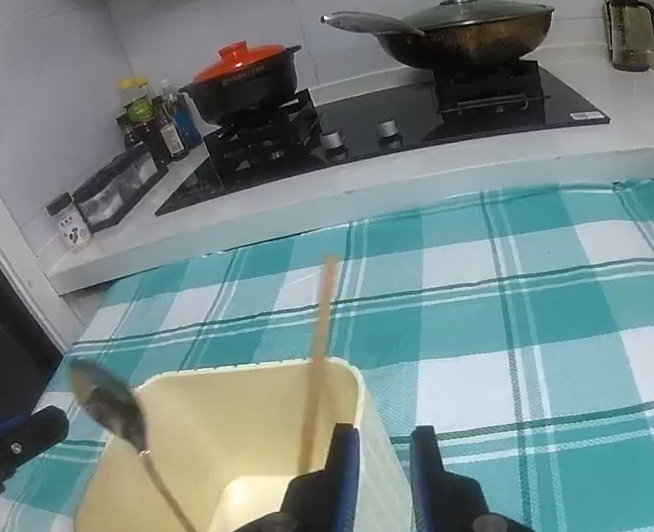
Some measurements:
[INFO] point-to-point distance the surface at (96, 3)–the surface at (509, 49) (meters): 1.025
[INFO] camera depth of the surface at (96, 3) (meters): 0.946
[INFO] measured distance the surface at (129, 354) to the surface at (586, 240) (meters): 0.568
